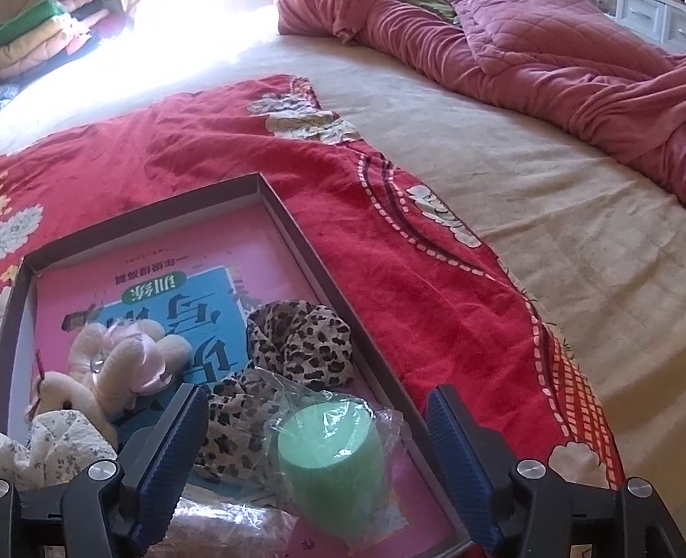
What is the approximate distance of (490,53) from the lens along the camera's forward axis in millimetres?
495

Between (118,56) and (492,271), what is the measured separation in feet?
4.822

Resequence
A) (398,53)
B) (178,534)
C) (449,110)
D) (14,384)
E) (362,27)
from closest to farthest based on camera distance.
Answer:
(178,534) < (14,384) < (449,110) < (398,53) < (362,27)

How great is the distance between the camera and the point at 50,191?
406 mm

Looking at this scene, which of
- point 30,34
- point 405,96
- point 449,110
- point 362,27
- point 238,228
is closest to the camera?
point 238,228

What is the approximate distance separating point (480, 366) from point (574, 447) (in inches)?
2.82

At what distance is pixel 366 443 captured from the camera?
0.135 m

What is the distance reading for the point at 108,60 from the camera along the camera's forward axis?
108.8 cm

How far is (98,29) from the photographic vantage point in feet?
4.959

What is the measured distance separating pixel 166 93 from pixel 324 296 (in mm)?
625

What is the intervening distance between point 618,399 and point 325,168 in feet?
0.978

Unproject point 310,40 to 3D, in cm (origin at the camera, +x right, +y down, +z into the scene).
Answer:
(-7.7, -61.5, 88.9)

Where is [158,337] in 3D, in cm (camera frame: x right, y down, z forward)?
(-10.8, 3.4, 21.4)

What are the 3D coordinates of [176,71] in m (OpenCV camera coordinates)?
(-0.379, -0.483, 0.768)

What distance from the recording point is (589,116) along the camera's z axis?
0.408m

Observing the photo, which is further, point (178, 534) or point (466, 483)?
point (178, 534)

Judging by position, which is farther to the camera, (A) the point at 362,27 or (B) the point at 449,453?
(A) the point at 362,27

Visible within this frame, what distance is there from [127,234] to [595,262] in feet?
1.269

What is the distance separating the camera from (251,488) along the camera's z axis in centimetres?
14.7

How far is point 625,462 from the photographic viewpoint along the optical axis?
0.164m

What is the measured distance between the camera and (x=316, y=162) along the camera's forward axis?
0.357m

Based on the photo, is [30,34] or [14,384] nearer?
[14,384]

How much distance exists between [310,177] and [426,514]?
29.0cm
